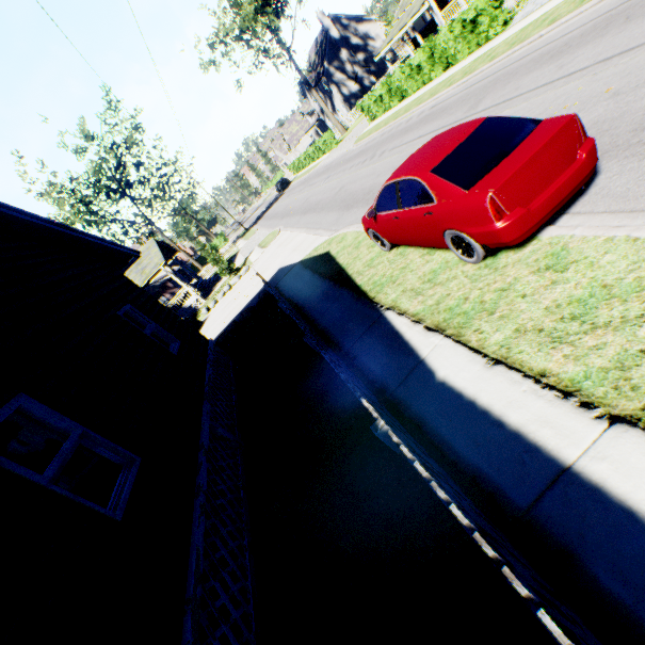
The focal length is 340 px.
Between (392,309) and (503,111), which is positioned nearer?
(392,309)

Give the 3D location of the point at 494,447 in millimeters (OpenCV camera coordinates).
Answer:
(1651, 1192, 3286)

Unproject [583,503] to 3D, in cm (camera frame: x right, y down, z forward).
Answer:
(194, 134, 254)

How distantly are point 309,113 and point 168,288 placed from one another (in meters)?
39.6

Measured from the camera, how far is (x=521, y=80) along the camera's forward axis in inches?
384

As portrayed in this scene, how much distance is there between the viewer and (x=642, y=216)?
393 cm

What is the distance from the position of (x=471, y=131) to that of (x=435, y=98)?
14617 millimetres

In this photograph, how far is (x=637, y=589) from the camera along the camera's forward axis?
82.6 inches

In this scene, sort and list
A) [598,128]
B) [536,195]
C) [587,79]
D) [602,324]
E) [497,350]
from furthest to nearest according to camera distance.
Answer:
[587,79]
[598,128]
[536,195]
[497,350]
[602,324]

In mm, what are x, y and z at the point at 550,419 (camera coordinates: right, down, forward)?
(2062, 871, 3087)

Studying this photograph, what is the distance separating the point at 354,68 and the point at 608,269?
55.7 metres

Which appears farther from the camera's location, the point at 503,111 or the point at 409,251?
the point at 503,111

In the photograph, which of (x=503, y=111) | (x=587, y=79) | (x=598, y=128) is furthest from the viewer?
(x=503, y=111)

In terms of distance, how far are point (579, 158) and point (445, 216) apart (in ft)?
5.67

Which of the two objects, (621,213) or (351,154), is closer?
(621,213)

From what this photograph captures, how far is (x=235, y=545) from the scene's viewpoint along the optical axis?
4741 millimetres

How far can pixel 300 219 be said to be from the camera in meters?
21.9

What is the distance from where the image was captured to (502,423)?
3378mm

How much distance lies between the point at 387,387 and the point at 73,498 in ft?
12.6

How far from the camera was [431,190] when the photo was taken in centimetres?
514

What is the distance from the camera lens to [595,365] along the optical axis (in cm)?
311

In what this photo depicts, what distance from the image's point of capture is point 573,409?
301 centimetres

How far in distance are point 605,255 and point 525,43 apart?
12608 mm
